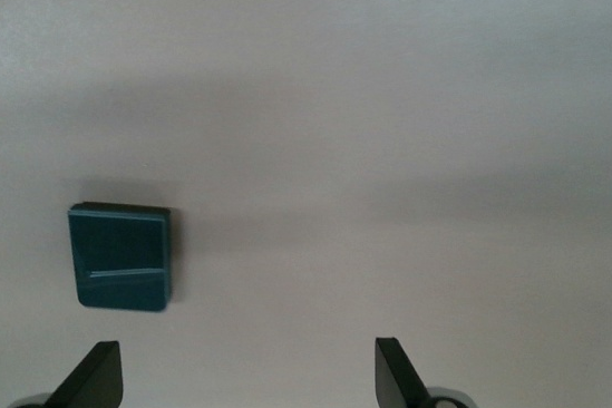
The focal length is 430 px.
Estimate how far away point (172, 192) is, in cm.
31.8
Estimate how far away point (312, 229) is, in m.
0.323
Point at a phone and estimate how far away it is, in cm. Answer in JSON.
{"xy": [120, 259], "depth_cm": 31.5}
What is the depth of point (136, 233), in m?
0.308
